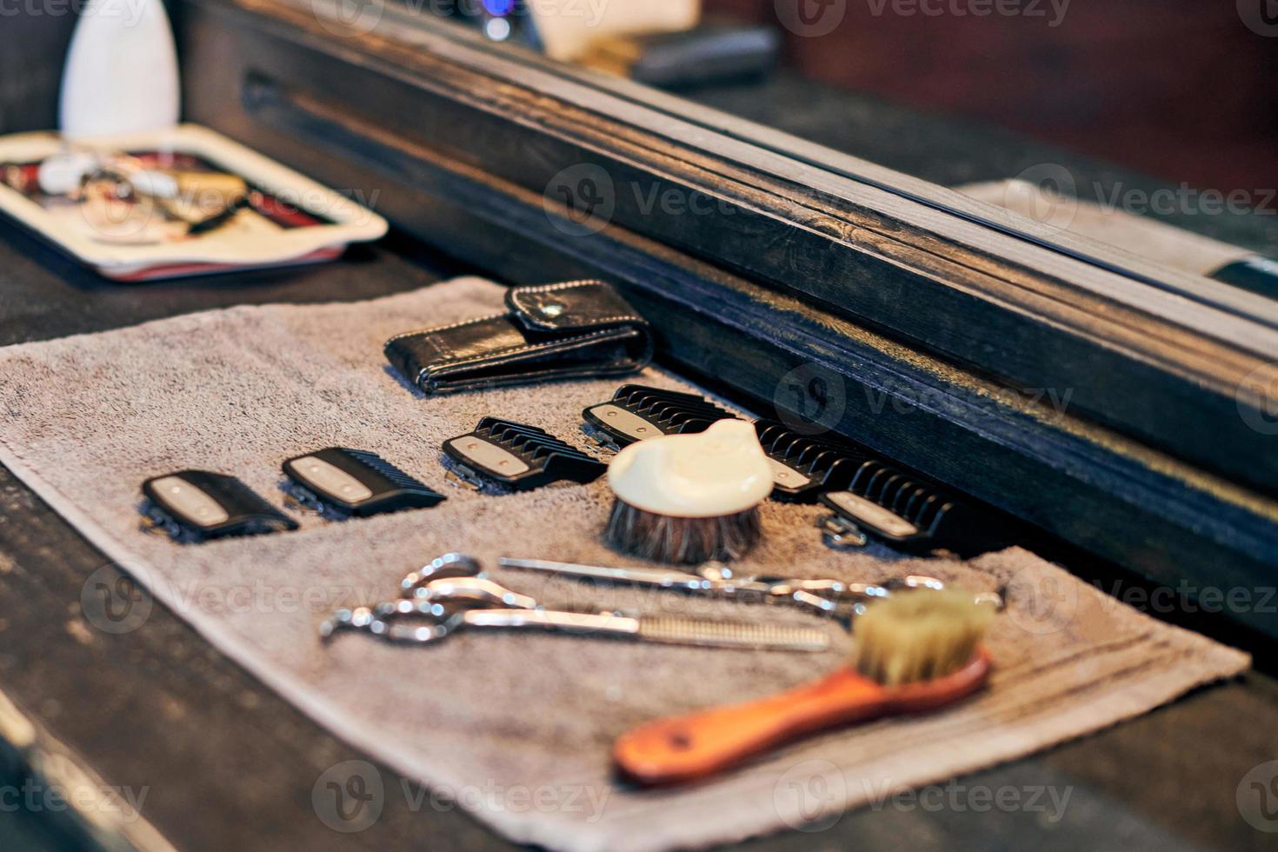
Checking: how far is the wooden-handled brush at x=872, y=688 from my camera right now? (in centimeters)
Close to 60.3cm.
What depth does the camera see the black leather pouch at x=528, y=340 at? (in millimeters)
Roughly 832mm.
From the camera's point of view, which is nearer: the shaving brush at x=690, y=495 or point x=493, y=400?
Closer: the shaving brush at x=690, y=495
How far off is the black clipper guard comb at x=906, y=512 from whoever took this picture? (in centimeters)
Looks like 71.1cm.
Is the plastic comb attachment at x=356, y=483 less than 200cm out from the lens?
yes
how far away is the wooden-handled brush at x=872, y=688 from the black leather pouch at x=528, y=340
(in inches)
11.0in or so.
